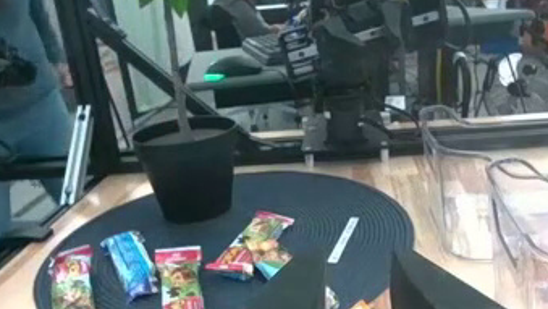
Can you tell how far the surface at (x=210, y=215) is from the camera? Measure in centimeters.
About 61.0 cm.
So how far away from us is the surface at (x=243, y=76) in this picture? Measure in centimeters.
About 115.2 cm.
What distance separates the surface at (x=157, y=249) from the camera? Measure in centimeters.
About 55.0 cm.
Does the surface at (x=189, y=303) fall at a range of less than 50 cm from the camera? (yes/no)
Yes.
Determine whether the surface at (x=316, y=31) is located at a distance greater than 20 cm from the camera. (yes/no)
Yes.
